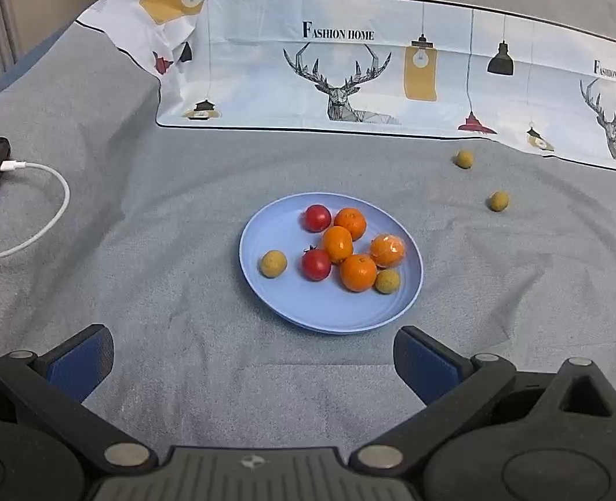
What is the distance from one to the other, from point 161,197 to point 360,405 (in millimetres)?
338

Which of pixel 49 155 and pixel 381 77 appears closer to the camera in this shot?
pixel 49 155

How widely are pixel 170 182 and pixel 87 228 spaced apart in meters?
0.17

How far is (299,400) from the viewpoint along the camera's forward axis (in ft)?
1.17

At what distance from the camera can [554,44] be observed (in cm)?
67.1

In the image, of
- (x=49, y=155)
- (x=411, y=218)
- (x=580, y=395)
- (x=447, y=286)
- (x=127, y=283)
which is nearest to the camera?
(x=580, y=395)

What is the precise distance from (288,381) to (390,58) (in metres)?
0.59

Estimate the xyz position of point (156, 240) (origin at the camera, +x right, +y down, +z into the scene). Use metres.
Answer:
(-0.168, -0.010, 0.459)

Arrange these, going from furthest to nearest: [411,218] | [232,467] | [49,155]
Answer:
[411,218] → [49,155] → [232,467]

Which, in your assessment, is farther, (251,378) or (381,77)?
(381,77)

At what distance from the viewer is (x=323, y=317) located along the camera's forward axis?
41.9 centimetres

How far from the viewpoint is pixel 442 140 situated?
0.66m

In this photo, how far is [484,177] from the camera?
608 mm

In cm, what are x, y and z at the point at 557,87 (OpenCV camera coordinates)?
(50.9, -31.2, 71.4)

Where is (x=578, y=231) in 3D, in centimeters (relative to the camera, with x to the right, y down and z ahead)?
(40.1, -2.2, 54.7)

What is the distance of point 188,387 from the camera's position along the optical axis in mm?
350

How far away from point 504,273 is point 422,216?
0.13m

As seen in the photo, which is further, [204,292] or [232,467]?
[204,292]

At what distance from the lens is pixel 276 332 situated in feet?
1.31

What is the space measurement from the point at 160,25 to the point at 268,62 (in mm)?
202

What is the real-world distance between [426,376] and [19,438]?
0.343ft

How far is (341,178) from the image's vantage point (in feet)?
1.88

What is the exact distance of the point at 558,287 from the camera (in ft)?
1.53
